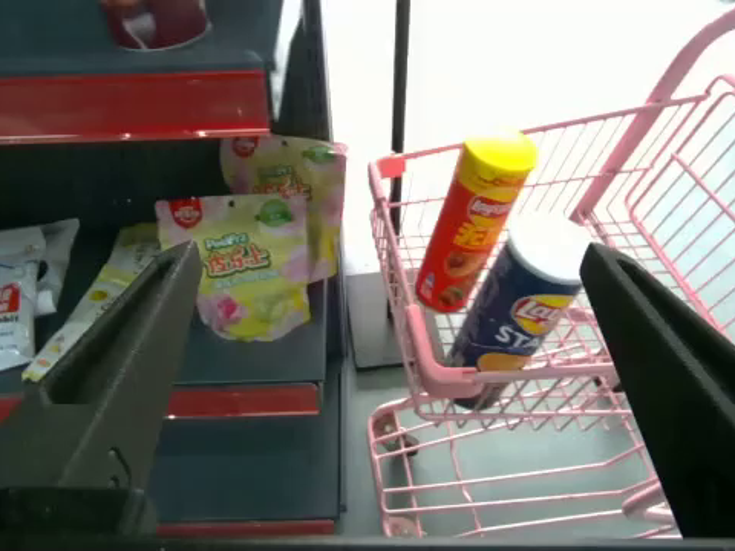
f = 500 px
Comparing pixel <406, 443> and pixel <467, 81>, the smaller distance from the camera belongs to pixel <406, 443>.
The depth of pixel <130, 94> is thirty-one centimetres.
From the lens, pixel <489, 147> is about forty-five centimetres away.
